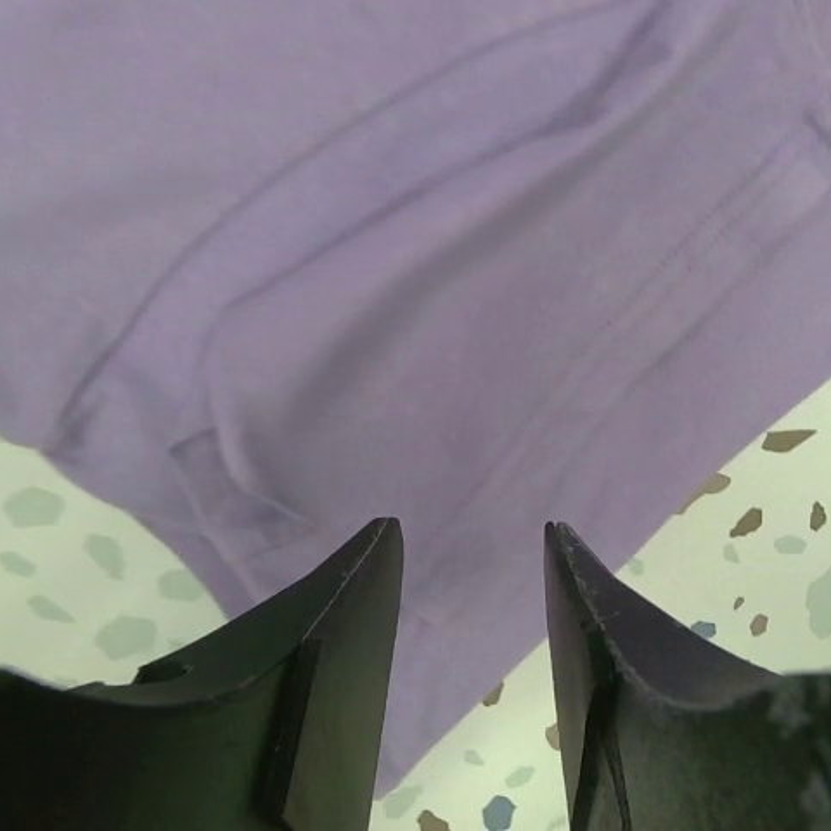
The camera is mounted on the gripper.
(1) remaining fingertip advance to the lilac cloth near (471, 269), in centimetres?
Solution: 8.4cm
